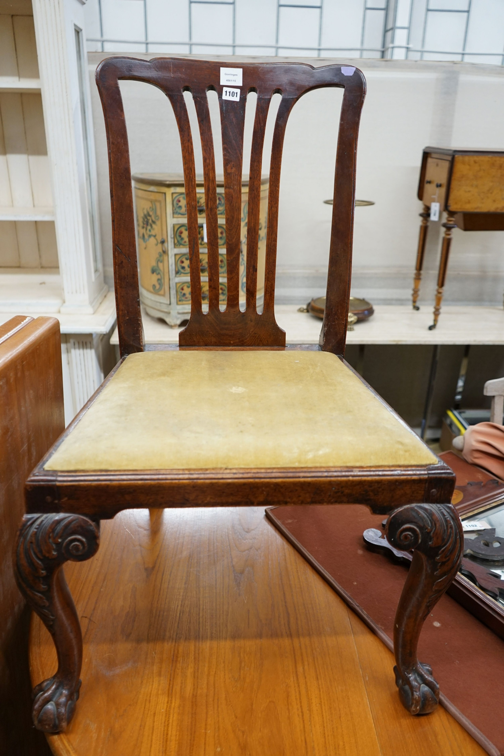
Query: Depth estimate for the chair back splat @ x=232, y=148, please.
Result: 137.0 cm from the camera.
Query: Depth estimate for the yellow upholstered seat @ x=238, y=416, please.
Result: 112.0 cm from the camera.
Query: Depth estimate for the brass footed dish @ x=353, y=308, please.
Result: 229.1 cm from the camera.
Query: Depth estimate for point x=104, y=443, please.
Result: 104.5 cm from the camera.
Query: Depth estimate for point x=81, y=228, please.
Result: 202.1 cm from the camera.
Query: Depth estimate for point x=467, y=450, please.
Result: 190.0 cm from the camera.
